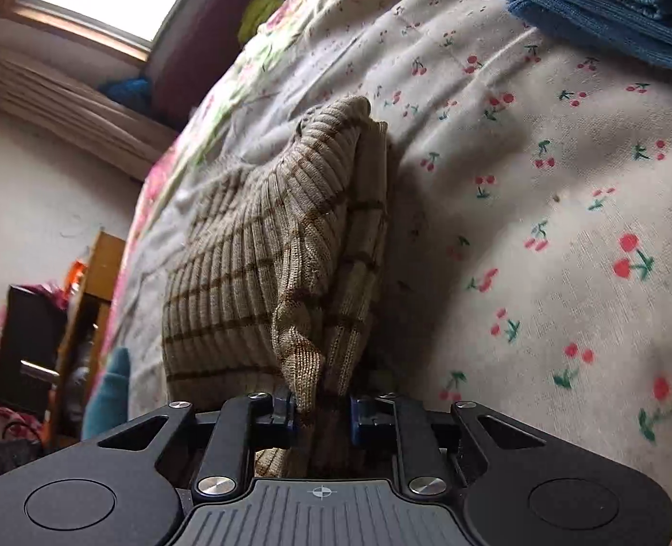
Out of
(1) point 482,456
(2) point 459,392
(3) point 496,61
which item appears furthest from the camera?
(3) point 496,61

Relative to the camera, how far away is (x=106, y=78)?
6.106 feet

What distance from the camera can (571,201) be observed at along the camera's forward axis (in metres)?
0.11

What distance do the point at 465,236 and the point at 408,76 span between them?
129mm

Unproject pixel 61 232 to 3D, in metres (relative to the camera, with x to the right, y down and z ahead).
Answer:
(-1.742, -0.288, 1.793)

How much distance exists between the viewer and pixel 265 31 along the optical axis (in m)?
0.79

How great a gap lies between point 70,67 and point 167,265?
95.00 inches

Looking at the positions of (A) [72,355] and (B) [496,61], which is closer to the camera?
(B) [496,61]

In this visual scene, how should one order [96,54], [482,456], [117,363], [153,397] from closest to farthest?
[482,456] < [153,397] < [117,363] < [96,54]

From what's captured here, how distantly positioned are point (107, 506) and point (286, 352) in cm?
7.8

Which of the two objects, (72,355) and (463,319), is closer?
(463,319)

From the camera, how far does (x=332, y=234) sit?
148mm

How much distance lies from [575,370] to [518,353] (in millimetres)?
21

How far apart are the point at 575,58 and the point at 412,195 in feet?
0.37

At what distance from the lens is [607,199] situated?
0.311 ft

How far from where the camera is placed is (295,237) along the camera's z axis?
0.479 feet

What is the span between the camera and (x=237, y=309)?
0.17m

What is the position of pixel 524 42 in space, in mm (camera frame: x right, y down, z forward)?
(99, -122, 140)

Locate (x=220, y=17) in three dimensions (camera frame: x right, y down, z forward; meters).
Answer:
(-0.636, -1.467, 1.592)

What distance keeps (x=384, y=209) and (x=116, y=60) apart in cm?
262.4

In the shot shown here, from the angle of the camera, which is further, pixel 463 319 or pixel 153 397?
pixel 153 397

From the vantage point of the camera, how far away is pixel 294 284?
0.13 m

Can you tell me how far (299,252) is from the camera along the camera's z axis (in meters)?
0.14
